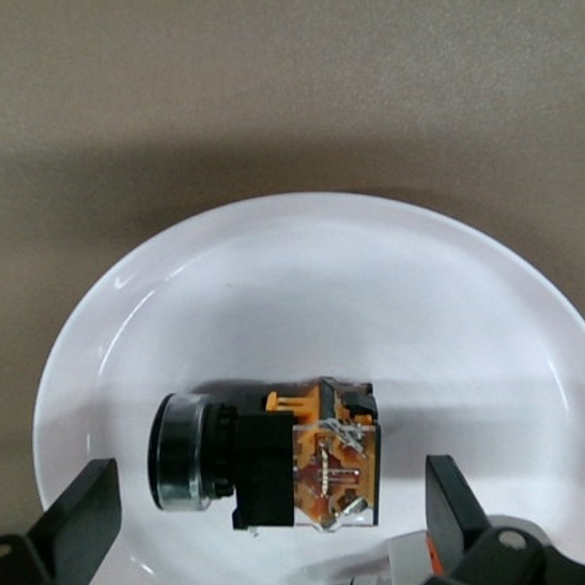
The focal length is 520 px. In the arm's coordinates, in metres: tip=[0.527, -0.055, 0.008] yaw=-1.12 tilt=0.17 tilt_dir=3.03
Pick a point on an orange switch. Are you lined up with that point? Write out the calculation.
Orange switch: pixel (270, 458)
Where the gripper would land: (272, 466)
Offset right in the image ≈ 0.002 m
Offset up in the image ≈ 0.008 m
Image right, in the arm's axes = (cos(yaw), sin(yaw)) = (cos(-1.12), sin(-1.12)) = (0.436, -0.900)
Image up, in the arm's axes = (-sin(yaw), cos(yaw)) = (0.900, 0.436)
Move = offset right * image right + offset up * image up = 0.002 * (0.436, -0.900) + 0.008 * (0.900, 0.436) = (0.008, 0.002) m
New position = tip + move = (0.527, -0.055) + (0.008, 0.002) = (0.535, -0.053) m
Length of the move = sqrt(0.008^2 + 0.002^2) = 0.008 m
Lined up (within 0.02 m)? 0.008 < 0.02, so yes
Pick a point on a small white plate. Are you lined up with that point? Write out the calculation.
Small white plate: pixel (344, 277)
Where the gripper would land: (272, 466)
Offset right in the image ≈ 0.022 m
Offset up in the image ≈ 0.057 m
Image right, in the arm's axes = (cos(yaw), sin(yaw)) = (cos(-1.12), sin(-1.12)) = (0.436, -0.900)
Image up, in the arm's axes = (-sin(yaw), cos(yaw)) = (0.900, 0.436)
Move = offset right * image right + offset up * image up = 0.022 * (0.436, -0.900) + 0.057 * (0.900, 0.436) = (0.061, 0.005) m
New position = tip + move = (0.527, -0.055) + (0.061, 0.005) = (0.588, -0.050) m
Length of the move = sqrt(0.061^2 + 0.005^2) = 0.061 m
Lined up (within 0.02 m)? 0.061 >= 0.02, so no
